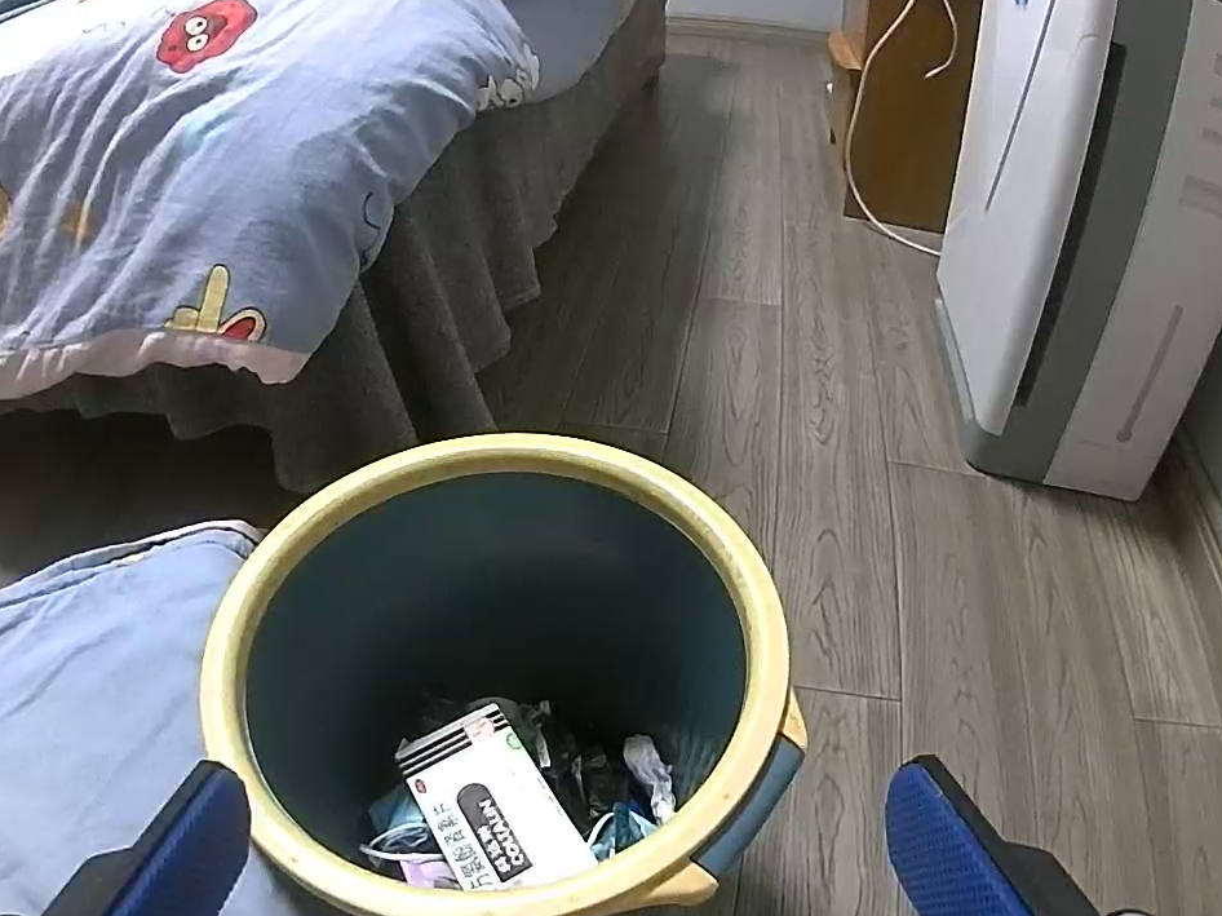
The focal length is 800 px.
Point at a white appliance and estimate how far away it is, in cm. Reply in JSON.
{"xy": [1133, 72], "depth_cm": 43.6}
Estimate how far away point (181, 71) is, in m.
0.422
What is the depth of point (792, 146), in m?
1.486
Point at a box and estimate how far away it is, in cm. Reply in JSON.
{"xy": [501, 830], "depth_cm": 41.6}
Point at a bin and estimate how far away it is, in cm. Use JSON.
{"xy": [516, 562], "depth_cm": 45.3}
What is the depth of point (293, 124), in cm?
36.9
